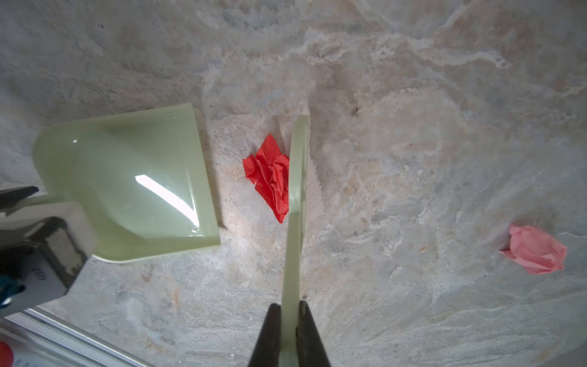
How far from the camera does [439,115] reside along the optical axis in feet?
0.632

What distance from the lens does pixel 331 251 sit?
24.8 cm

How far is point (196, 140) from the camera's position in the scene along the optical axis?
7.74 inches

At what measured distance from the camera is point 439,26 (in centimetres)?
16.8

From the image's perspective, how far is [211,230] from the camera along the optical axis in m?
0.233

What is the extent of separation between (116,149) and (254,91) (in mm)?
138

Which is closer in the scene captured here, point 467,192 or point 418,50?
point 418,50

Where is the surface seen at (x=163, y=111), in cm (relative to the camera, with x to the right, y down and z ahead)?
(-10.9, -7.3, 18.6)

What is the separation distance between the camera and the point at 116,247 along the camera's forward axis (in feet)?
0.748

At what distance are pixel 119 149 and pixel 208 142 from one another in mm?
82

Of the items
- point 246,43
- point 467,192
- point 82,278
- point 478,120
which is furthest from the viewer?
point 82,278

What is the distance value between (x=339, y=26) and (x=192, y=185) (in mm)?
188

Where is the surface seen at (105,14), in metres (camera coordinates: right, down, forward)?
(-0.138, -0.134, 0.160)

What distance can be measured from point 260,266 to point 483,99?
0.902 feet

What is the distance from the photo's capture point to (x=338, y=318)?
11.41 inches

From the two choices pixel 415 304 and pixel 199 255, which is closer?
pixel 199 255

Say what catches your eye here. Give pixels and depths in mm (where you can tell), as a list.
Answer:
- pale green brush [297,190]
- red paper scrap [270,177]: 209 mm
- pale green dustpan [133,190]: 209 mm
- pink paper scrap [537,249]

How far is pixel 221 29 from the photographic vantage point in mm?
165
